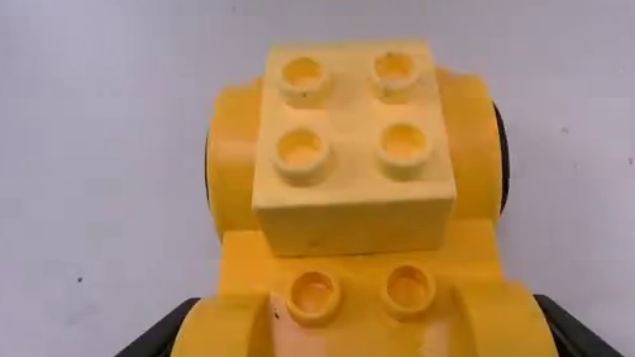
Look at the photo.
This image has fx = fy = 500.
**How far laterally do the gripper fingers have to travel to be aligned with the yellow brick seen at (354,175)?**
left 3 mm

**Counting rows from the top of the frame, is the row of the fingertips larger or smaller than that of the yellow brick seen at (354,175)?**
larger

